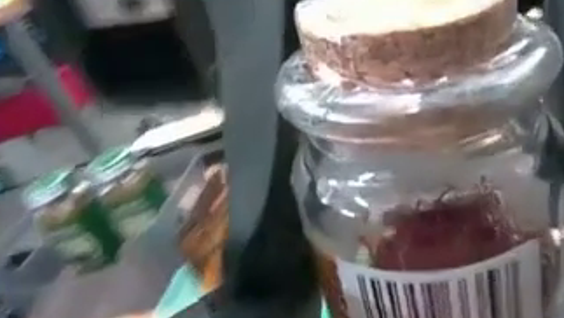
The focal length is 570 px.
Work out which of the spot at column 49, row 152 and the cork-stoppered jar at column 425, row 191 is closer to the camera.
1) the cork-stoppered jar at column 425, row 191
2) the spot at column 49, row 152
1) the cork-stoppered jar at column 425, row 191
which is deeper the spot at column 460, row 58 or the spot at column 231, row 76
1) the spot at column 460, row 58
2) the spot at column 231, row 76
2) the spot at column 231, row 76
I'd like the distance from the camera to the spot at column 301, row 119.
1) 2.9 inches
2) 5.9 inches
1) 2.9 inches
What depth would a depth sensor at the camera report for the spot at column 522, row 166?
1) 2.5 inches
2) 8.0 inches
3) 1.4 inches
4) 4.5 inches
1) 2.5 inches
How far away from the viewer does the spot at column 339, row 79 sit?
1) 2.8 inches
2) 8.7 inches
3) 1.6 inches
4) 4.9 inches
1) 2.8 inches
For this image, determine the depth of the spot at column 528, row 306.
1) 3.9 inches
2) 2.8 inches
2) 2.8 inches
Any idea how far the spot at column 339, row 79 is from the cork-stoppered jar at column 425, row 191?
0.7 inches
